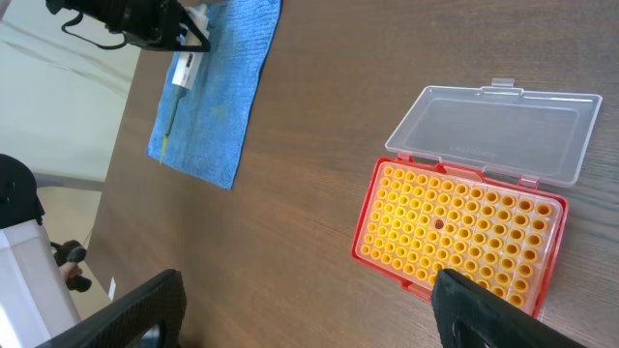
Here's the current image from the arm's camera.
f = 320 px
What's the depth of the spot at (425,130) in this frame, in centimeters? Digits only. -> 29.2
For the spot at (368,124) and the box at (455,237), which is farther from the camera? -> spot at (368,124)
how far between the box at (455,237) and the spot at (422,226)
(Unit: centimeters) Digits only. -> 2.2
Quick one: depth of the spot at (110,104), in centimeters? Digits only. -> 137.6
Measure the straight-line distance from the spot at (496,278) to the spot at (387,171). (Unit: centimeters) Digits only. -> 10.0
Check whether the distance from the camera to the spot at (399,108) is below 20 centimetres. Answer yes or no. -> No
